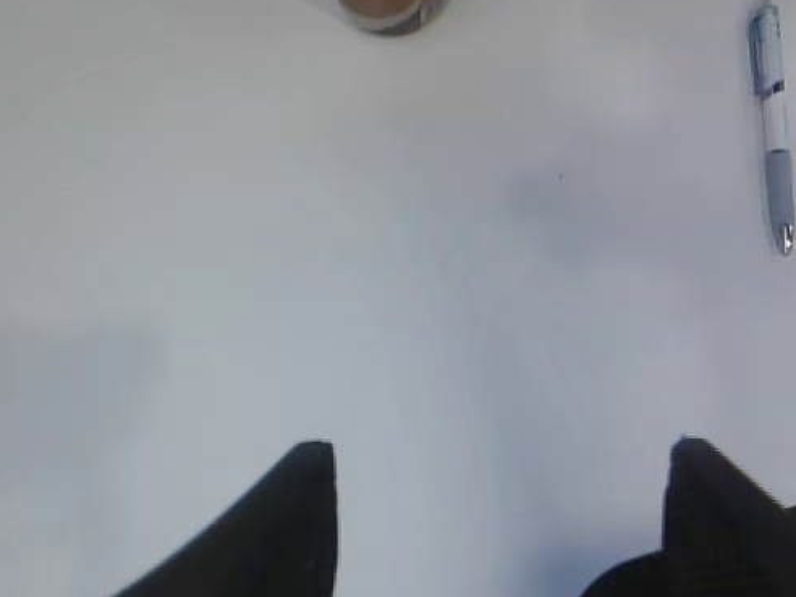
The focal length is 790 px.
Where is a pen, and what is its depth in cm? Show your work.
Position in the image: (766, 29)
Endpoints: (762, 2), (785, 255)
Size in the image = √((785 − 762)² + (255 − 2)²) = 254 px
True size ≈ 13.9 cm
Depth = focal length × true size ÷ size in the image = 790 × 13.9 ÷ 254 = 43.2 cm
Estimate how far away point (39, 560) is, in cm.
35.4
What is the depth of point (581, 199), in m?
0.410
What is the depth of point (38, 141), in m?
0.388
